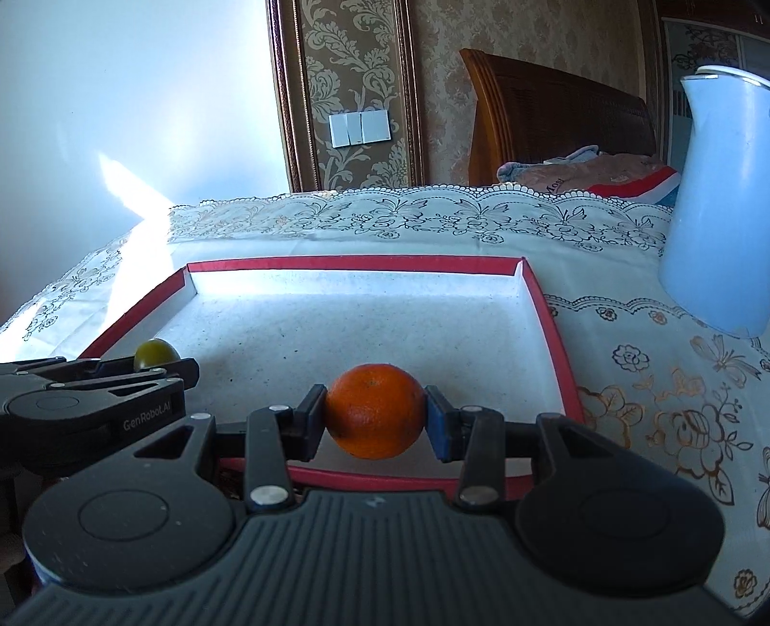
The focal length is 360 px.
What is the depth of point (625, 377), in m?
0.186
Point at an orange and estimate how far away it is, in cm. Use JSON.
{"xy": [375, 405], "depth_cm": 11.9}
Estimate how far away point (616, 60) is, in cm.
137.9
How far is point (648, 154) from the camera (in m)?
1.650
